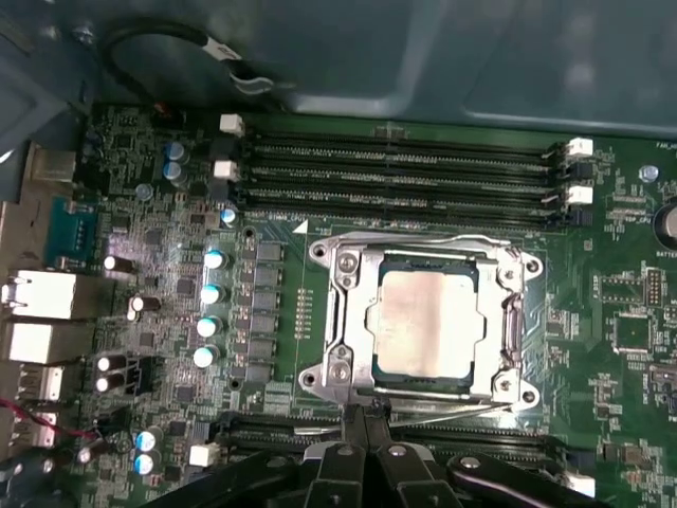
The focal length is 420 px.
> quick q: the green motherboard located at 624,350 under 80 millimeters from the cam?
no
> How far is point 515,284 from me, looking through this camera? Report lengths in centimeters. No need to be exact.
18 centimeters
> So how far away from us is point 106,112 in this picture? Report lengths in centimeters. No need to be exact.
20 centimeters
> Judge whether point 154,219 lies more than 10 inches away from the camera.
no
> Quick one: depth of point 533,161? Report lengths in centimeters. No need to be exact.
19 centimeters
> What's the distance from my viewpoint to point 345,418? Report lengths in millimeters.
143 millimeters
